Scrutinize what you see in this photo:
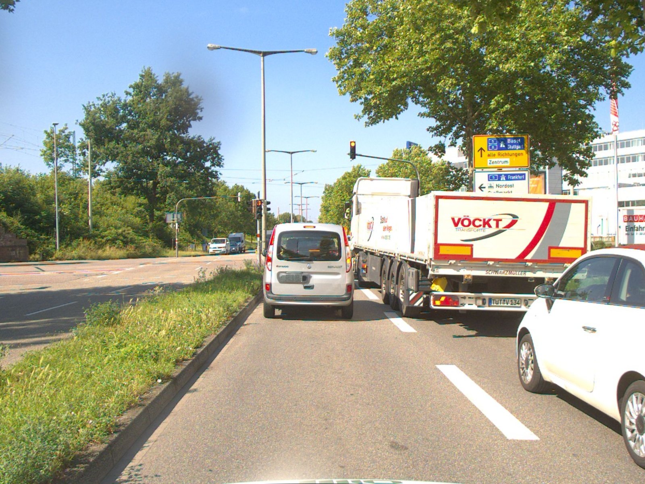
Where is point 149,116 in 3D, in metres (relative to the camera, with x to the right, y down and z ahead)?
(-20.31, -14.05, 76.15)

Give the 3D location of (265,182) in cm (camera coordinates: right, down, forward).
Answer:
(-277, -278, 3157)

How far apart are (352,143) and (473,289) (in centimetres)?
1913

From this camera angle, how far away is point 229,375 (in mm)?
7287

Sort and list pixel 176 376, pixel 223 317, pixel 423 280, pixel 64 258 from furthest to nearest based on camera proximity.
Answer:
1. pixel 64 258
2. pixel 423 280
3. pixel 223 317
4. pixel 176 376

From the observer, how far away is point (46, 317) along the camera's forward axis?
13.7 metres

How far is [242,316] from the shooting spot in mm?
12194

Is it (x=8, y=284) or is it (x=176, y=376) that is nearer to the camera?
(x=176, y=376)

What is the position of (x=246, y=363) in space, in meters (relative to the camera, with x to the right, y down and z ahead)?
(-0.94, 1.42, 7.99)

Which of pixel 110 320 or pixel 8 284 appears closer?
pixel 110 320

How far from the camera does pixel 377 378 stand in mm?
7125

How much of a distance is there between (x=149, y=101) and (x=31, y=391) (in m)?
75.8

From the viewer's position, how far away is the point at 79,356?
7.27 m

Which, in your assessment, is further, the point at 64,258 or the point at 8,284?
the point at 64,258

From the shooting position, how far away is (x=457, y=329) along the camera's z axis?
11207mm

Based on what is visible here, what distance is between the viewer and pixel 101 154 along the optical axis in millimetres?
74840

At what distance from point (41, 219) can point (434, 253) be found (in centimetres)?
4848

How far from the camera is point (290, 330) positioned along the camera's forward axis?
10871 millimetres

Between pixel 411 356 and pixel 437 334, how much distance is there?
201 cm

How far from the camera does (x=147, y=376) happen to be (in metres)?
6.16

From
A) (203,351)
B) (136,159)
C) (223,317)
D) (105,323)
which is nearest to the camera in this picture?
(203,351)

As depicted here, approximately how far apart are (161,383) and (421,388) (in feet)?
8.65

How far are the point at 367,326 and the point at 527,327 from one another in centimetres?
473
